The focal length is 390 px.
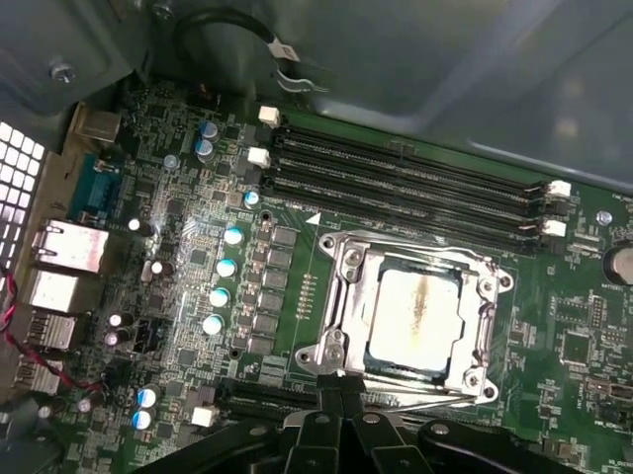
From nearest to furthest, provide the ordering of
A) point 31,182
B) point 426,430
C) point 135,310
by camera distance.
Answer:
point 426,430
point 31,182
point 135,310

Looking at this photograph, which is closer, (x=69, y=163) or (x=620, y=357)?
(x=69, y=163)

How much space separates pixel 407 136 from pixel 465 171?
3.5 centimetres

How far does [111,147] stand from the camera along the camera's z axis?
0.171 m

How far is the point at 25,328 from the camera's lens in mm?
157

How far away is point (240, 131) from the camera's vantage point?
0.196m

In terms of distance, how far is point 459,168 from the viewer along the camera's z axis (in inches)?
8.06

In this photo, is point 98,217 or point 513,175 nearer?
point 98,217

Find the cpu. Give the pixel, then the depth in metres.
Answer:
(415, 314), 0.188 metres

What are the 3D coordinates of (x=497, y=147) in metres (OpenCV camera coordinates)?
(0.093, -0.049, 0.200)

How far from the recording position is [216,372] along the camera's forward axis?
0.598 feet

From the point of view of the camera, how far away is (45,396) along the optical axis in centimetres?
16.5

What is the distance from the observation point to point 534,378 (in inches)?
7.88

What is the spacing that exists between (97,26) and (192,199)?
0.085m

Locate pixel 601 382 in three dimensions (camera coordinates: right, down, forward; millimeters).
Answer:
(151, 74, 204)

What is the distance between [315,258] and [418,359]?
70 mm

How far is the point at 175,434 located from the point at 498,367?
0.161 metres

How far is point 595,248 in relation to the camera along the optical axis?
8.36 inches
